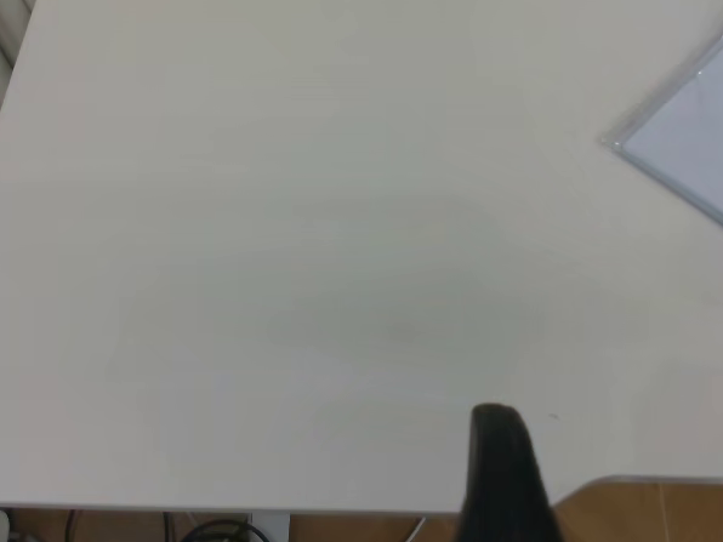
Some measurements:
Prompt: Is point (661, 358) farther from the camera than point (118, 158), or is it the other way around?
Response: point (118, 158)

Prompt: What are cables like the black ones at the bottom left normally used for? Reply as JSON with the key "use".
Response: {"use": "carrying electrical power or data"}

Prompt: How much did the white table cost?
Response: The photo can't show what the table cost.

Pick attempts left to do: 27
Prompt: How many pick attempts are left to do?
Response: 27 pick attempts

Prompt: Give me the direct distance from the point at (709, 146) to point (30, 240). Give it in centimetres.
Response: 48

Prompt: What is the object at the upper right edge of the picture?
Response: It is a flat, pale item with straight sides and a clear plastic-looking edge.

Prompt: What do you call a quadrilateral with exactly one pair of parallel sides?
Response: A trapezoid (or trapezium)

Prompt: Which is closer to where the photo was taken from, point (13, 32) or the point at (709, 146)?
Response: point at (709, 146)

